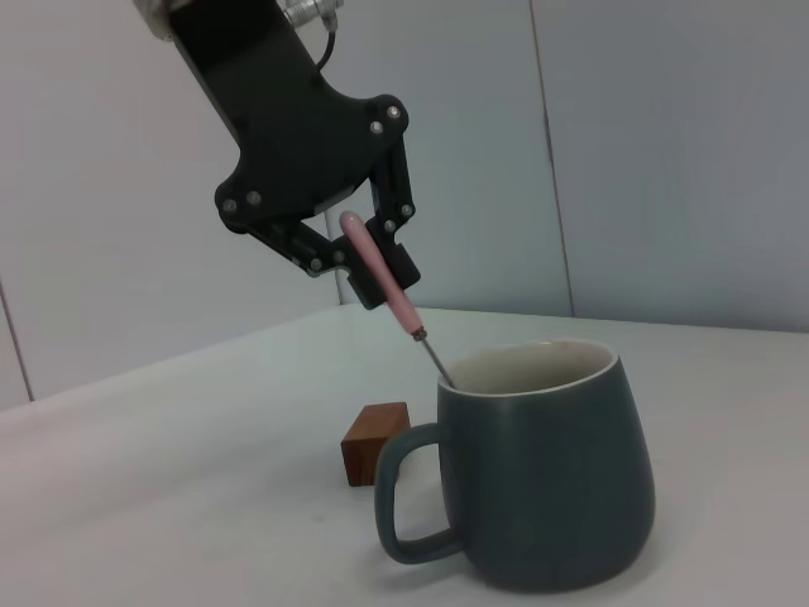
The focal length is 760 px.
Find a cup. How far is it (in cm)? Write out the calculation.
Location: (537, 433)
Edges: (376, 486), (647, 455)
Apparent span = √((647 − 376)² + (486 − 455)²) = 273 px
Physical span ≈ 12.1 cm
Distance = focal length × physical span ÷ apparent span = 760 × 12.1 ÷ 273 = 33.7 cm
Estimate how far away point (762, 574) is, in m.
0.321
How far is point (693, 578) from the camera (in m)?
0.327
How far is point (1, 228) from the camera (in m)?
0.814
